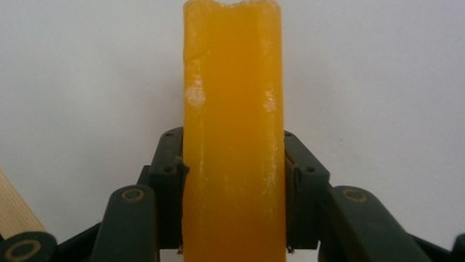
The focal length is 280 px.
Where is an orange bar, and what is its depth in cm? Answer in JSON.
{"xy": [234, 207], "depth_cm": 8.1}
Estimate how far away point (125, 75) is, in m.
0.16
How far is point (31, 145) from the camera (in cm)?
15.5
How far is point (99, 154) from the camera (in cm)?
15.5
